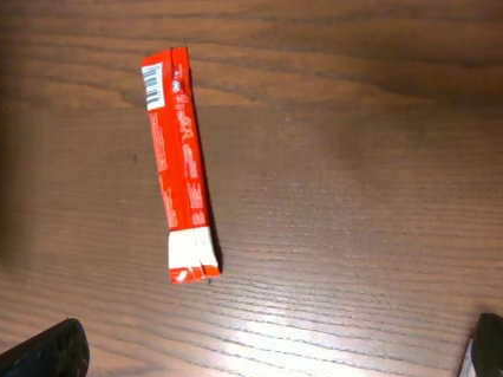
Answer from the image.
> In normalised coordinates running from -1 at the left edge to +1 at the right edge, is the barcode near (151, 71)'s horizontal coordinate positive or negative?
negative
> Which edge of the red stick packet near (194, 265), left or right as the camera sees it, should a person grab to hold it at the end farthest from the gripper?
left
